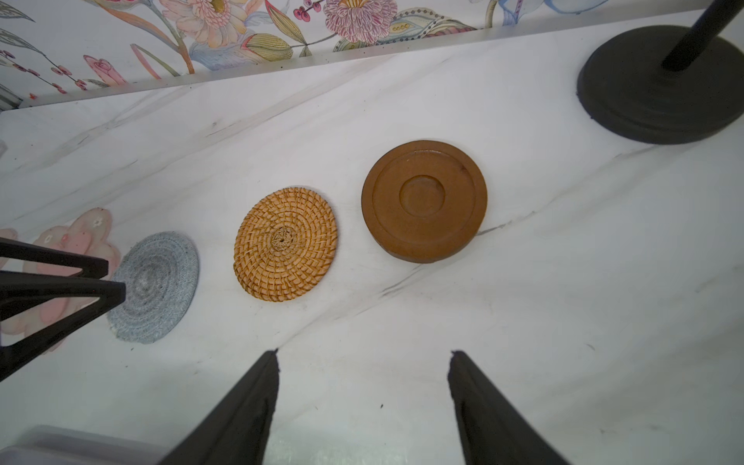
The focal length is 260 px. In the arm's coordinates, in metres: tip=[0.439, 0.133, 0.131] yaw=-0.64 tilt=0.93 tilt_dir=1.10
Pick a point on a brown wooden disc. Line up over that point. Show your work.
Brown wooden disc: at (424, 196)
Spot straight below the gripper: (397, 363)
Error right in the picture ≈ 0.031 m
Error up in the picture ≈ 0.127 m
Picture right, in the arm's axes = (cos(yaw), sin(yaw)) = (cos(-0.64), sin(-0.64)) = (0.802, -0.597)
Picture up, in the arm's axes = (-sin(yaw), cos(yaw)) = (0.597, 0.802)
Move = error right * picture right + error up * picture up = 0.031 * (0.802, -0.597) + 0.127 * (0.597, 0.802) = (0.101, 0.083) m
Goal = tip + move = (0.439, 0.133) + (0.101, 0.083) = (0.540, 0.216) m
Distance to move = sqrt(0.101^2 + 0.083^2) = 0.131 m
Lined up before moving (within 0.02 m)? 0.131 >= 0.02, so no
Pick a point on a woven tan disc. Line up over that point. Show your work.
Woven tan disc: at (285, 241)
Spot straight below the gripper: (397, 363)
Error right in the picture ≈ -0.102 m
Error up in the picture ≈ 0.097 m
Picture right, in the arm's axes = (cos(yaw), sin(yaw)) = (cos(-0.64), sin(-0.64)) = (0.802, -0.597)
Picture up, in the arm's axes = (-sin(yaw), cos(yaw)) = (0.597, 0.802)
Move = error right * picture right + error up * picture up = -0.102 * (0.802, -0.597) + 0.097 * (0.597, 0.802) = (-0.024, 0.139) m
Goal = tip + move = (0.439, 0.133) + (-0.024, 0.139) = (0.415, 0.272) m
Distance to move = sqrt((-0.024)^2 + 0.139^2) = 0.141 m
Lined up before moving (within 0.02 m)? 0.141 >= 0.02, so no
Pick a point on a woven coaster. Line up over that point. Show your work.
Woven coaster: at (159, 268)
Spot straight below the gripper: (397, 363)
Error right in the picture ≈ -0.242 m
Error up in the picture ≈ 0.078 m
Picture right, in the arm's axes = (cos(yaw), sin(yaw)) = (cos(-0.64), sin(-0.64)) = (0.802, -0.597)
Picture up, in the arm's axes = (-sin(yaw), cos(yaw)) = (0.597, 0.802)
Move = error right * picture right + error up * picture up = -0.242 * (0.802, -0.597) + 0.078 * (0.597, 0.802) = (-0.148, 0.207) m
Goal = tip + move = (0.439, 0.133) + (-0.148, 0.207) = (0.291, 0.340) m
Distance to move = sqrt((-0.148)^2 + 0.207^2) = 0.254 m
Lined up before moving (within 0.02 m)? 0.254 >= 0.02, so no
